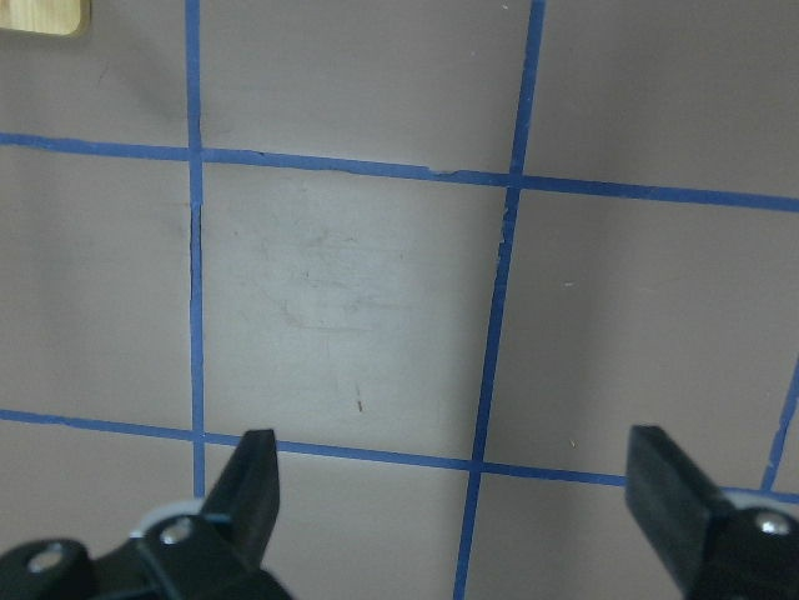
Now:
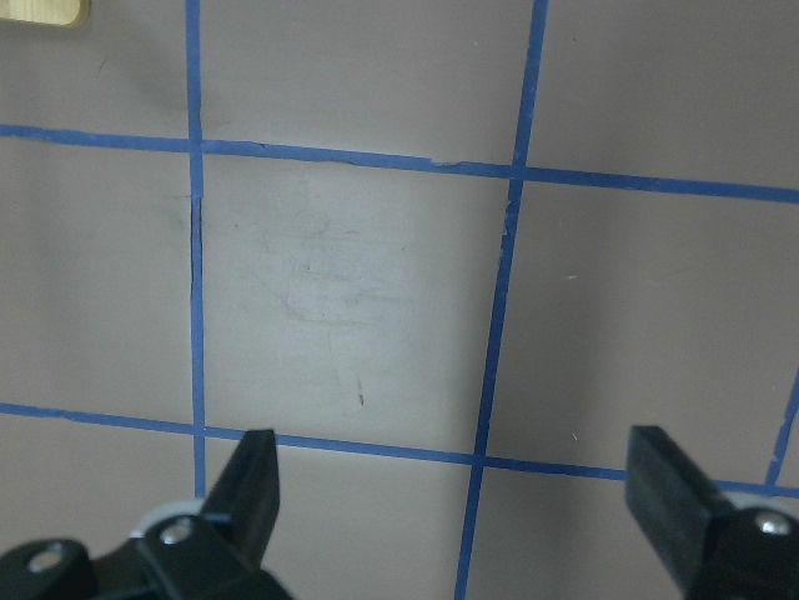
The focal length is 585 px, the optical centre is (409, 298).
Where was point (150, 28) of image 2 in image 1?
[150, 37]
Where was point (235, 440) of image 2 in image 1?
[234, 445]
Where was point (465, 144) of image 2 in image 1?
[462, 153]
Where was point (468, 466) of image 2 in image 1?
[466, 472]
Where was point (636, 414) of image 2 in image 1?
[634, 419]
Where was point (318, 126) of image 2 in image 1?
[317, 135]
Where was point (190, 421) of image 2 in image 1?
[189, 427]
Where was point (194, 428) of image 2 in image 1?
[193, 434]
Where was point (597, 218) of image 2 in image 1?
[594, 225]
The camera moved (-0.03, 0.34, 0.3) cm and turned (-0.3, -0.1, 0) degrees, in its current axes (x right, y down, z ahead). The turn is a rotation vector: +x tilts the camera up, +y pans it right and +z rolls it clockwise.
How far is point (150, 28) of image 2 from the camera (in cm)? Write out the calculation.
Match in image 1: (150, 37)
Lens distortion: small
Corrected for the turn = (150, 37) rotated by (0.3, 0.1, 0) degrees = (151, 34)
Disparity in y = 34 − 28 = 6 px, too small to triangulate
Estimated depth ≈ 41.1 cm
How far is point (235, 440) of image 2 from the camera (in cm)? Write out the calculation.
Match in image 1: (234, 445)
Lens distortion: small
Corrected for the turn = (234, 445) rotated by (0.3, 0.1, 0) degrees = (235, 442)
Disparity in y = 442 − 440 = 2 px, too small to triangulate
Estimated depth ≈ 49.8 cm
